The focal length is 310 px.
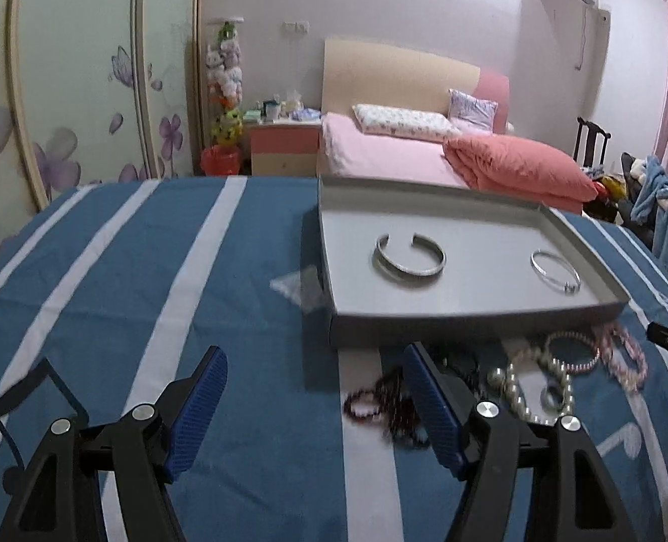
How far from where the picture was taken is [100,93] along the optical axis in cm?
78.4

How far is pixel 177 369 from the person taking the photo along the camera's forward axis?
173 mm

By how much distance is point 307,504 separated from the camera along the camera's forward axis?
12.2 centimetres

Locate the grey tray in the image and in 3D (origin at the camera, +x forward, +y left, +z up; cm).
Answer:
(467,315), at (18.8, -8.7, -2.9)

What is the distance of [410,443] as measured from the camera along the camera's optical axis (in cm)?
15.3

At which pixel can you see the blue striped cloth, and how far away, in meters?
(241,295), 0.231 meters

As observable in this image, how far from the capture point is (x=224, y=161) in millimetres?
1780

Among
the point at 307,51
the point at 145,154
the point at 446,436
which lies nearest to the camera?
the point at 446,436

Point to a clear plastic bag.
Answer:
(299, 287)

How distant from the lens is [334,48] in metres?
1.72

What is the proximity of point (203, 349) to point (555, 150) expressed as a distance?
1735 millimetres

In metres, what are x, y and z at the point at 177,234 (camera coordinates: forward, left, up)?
(0.287, 0.159, 0.038)

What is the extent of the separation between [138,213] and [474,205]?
1.382 ft

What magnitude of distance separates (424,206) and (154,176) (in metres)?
1.49

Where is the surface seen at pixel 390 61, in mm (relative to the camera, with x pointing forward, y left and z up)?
(1793, -416, 1466)

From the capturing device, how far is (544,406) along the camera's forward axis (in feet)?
0.56

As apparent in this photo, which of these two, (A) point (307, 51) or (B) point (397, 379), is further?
(A) point (307, 51)

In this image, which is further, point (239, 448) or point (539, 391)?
point (539, 391)

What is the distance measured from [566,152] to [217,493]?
11.586 feet

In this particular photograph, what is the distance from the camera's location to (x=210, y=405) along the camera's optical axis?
0.09m
